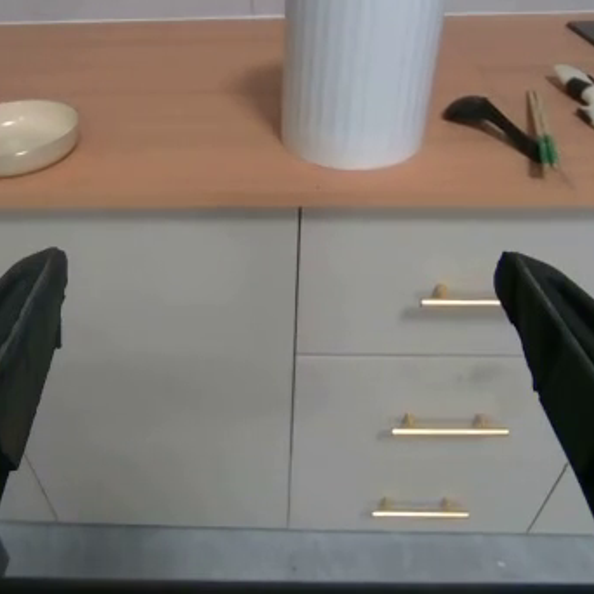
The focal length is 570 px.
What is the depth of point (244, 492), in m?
0.819
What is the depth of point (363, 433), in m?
0.713
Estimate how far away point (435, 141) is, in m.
0.519
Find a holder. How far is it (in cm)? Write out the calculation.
Pixel: (363, 65)
Edges: (283, 65), (432, 70)
Span in the image = √((432 − 283)² + (70 − 65)²) = 149 px
Actual span ≈ 12.0 cm
Distance from the camera = focal length × actual span / span in the image = 570 × 12.0 / 149 = 45.9 cm
